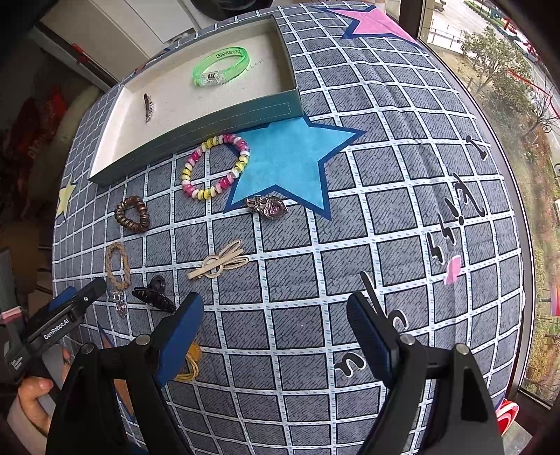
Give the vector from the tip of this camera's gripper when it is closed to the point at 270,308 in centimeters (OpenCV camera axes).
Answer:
(-0.4, 1.6, 2.8)

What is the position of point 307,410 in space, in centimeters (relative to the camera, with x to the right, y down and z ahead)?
(2.8, 14.4, 13.7)

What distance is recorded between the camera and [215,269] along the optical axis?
173mm

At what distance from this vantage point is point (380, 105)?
0.16 metres

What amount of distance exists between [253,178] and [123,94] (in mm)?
332

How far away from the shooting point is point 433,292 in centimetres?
12.8

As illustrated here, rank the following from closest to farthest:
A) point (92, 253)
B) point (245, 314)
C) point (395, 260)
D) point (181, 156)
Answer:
point (395, 260) → point (245, 314) → point (181, 156) → point (92, 253)

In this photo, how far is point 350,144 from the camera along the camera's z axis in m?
0.16

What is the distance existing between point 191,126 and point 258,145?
0.07 metres

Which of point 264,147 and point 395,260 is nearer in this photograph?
point 395,260

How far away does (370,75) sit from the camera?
162 millimetres

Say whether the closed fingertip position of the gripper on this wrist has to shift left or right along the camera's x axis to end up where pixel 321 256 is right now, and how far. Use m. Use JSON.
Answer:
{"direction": "right", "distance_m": 0.033}

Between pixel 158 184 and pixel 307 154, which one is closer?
pixel 307 154

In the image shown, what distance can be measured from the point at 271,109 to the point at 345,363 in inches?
8.49

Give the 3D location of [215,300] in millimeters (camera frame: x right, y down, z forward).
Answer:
(-49, 51, 169)

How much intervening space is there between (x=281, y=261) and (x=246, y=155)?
9.6cm

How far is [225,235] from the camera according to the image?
0.18 metres

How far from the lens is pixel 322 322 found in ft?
0.48

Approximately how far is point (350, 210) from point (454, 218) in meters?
0.09

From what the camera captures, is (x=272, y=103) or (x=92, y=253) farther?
(x=92, y=253)

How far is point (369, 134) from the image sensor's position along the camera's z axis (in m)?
0.16

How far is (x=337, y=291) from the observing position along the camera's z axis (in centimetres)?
14.8

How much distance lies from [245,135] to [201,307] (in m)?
0.16

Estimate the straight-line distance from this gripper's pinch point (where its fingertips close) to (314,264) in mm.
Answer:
42

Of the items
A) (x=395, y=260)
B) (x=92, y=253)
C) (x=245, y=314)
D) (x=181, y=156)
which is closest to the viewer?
(x=395, y=260)

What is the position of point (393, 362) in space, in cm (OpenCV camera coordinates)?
(4.3, 4.5, 6.0)

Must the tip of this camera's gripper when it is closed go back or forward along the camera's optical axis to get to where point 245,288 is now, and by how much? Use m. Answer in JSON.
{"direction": "forward", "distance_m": 0.036}
